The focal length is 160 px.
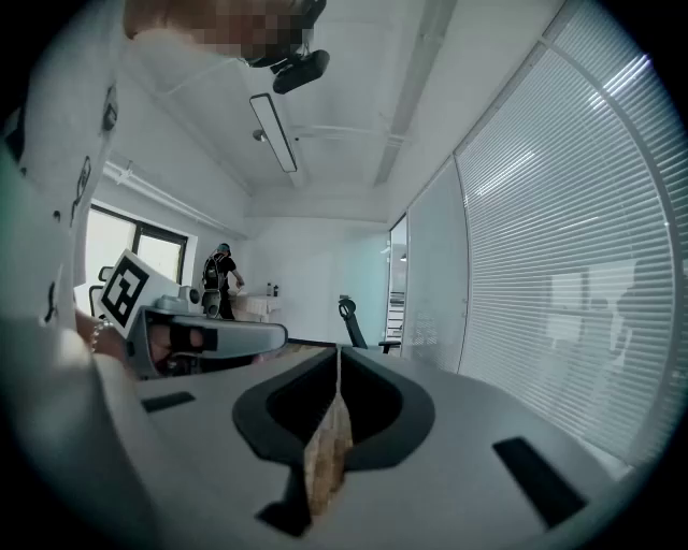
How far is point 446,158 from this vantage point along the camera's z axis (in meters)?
1.18

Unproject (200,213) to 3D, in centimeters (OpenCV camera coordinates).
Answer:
(-208.2, -80.8, 184.3)

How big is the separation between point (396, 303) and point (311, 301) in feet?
5.67

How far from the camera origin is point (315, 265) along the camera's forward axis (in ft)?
10.34

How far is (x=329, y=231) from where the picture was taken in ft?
10.71

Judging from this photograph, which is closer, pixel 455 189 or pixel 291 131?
pixel 455 189

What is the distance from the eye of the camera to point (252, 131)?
1.91m

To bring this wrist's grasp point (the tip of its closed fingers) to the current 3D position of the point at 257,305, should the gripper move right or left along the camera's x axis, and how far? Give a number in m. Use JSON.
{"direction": "left", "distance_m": 1.406}

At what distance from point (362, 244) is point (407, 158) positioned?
1.75 meters

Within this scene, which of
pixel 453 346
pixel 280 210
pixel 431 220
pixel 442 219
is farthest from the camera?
pixel 280 210

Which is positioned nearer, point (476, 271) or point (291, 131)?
point (476, 271)

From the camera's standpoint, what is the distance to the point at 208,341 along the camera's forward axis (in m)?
0.11

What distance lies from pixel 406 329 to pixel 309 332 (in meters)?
1.85

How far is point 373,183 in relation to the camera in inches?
130.99

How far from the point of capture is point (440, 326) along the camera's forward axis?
1264mm

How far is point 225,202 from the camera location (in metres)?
2.63

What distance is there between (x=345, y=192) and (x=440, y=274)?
2828 mm

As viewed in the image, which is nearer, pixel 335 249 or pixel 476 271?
pixel 476 271

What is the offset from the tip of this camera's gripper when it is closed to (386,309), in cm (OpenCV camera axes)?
(84.7, 75.6, 295.7)

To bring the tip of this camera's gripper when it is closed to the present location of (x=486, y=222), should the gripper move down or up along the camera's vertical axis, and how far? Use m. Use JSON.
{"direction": "up", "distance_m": 0.347}

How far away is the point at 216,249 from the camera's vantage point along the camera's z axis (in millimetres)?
2384

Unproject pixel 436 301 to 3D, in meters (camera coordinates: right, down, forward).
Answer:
(0.872, 0.306, 1.378)

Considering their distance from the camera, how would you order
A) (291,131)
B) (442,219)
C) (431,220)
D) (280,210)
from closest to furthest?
(442,219) → (431,220) → (291,131) → (280,210)

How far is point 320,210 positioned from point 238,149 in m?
2.00

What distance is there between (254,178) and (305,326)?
3379mm

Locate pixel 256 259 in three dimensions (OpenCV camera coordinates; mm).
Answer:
(-1816, -193, 3144)

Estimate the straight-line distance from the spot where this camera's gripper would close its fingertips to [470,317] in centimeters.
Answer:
121.7
